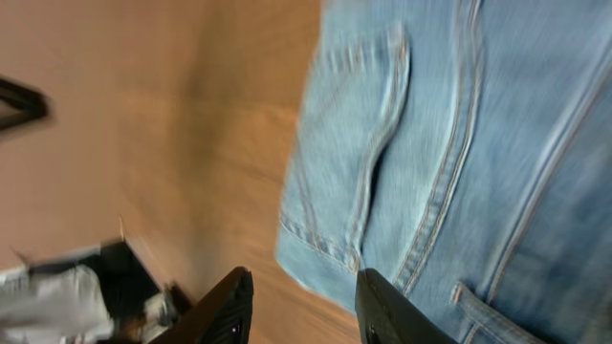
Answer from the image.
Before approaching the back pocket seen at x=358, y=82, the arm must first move forty-four millimetres right and thirty-one millimetres up.
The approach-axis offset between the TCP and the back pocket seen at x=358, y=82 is one hundred eighty-nine millimetres.
